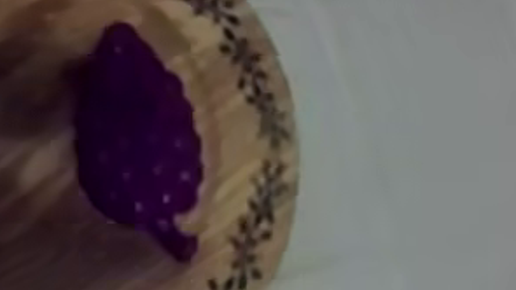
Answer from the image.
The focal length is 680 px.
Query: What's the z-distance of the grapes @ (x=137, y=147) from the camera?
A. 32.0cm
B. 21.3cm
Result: A.
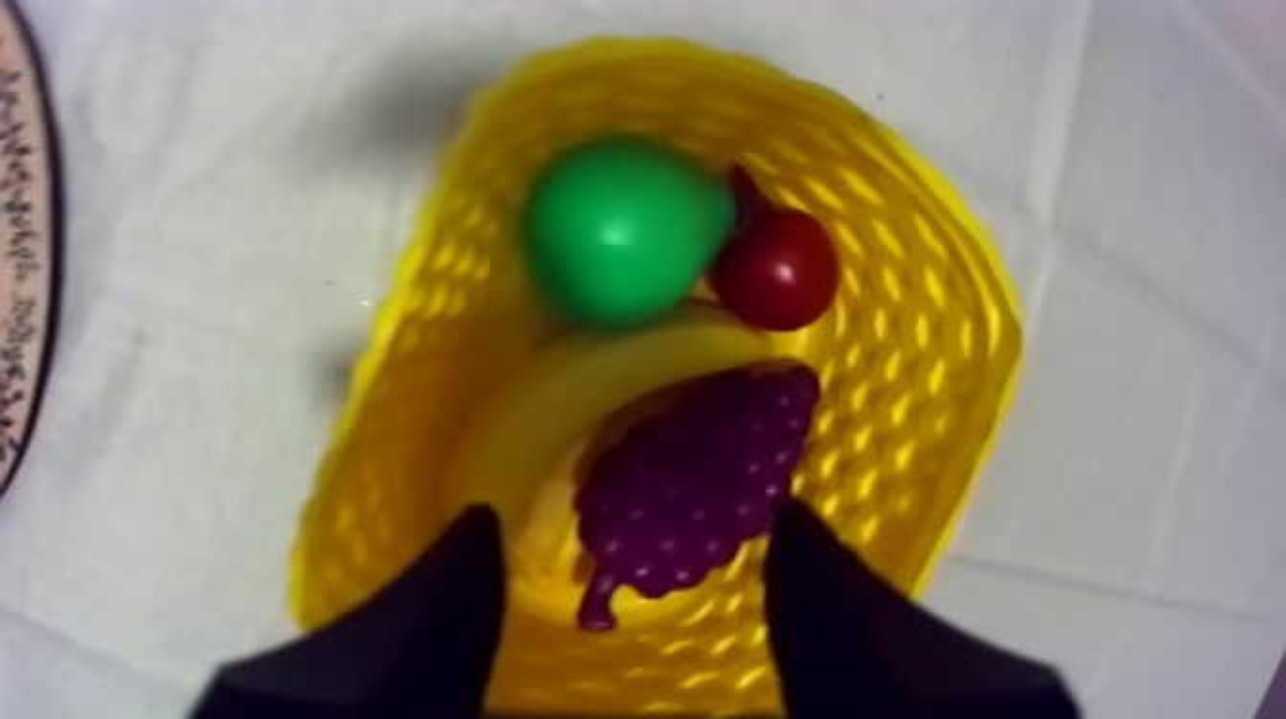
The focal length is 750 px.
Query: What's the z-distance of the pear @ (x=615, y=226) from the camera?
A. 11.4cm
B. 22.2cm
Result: B.
